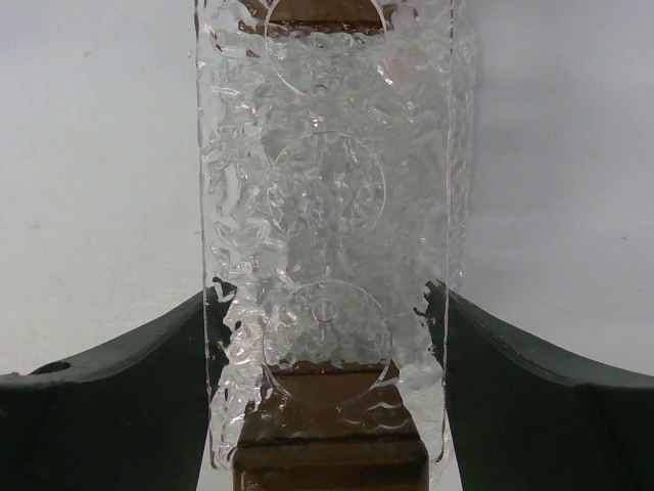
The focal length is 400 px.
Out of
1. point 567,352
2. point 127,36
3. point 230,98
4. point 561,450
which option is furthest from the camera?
point 127,36

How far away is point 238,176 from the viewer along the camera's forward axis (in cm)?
11.4

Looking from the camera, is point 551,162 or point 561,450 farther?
point 551,162

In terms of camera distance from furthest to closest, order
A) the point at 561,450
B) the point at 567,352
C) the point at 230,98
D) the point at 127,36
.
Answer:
1. the point at 127,36
2. the point at 230,98
3. the point at 567,352
4. the point at 561,450

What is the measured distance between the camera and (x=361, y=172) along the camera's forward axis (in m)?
0.117

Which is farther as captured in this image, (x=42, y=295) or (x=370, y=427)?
(x=42, y=295)

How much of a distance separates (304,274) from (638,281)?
0.611 feet

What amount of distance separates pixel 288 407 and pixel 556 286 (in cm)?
15.5

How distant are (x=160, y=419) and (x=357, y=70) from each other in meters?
0.104

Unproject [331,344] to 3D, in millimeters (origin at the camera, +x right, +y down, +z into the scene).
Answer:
(0, 29, 119)

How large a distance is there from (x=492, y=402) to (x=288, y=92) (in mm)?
95

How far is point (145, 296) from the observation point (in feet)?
0.649

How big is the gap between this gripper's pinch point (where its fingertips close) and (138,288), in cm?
10.6

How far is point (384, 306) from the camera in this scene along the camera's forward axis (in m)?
0.120

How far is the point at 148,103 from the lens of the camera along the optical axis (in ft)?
0.620

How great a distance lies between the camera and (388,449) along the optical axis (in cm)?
11.8

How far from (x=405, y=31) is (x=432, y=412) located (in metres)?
0.115

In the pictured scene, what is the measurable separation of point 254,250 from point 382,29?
74 millimetres

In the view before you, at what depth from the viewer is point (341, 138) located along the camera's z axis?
0.115 meters

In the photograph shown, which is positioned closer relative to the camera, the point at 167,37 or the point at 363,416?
the point at 363,416

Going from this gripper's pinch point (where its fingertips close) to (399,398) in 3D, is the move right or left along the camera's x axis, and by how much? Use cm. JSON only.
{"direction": "right", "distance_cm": 2.2}

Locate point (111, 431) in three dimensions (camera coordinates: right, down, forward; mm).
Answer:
(-39, 32, 69)

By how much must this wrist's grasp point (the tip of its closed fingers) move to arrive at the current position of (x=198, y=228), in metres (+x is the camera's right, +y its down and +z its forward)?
(-0.064, -0.026, 0.046)

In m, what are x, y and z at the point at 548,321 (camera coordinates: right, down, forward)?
(0.111, 0.038, 0.204)

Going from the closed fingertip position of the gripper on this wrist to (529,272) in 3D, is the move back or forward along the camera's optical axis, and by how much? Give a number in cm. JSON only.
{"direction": "forward", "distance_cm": 5.1}

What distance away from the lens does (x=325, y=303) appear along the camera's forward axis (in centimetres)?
11.8

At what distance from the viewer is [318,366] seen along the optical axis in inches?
4.67
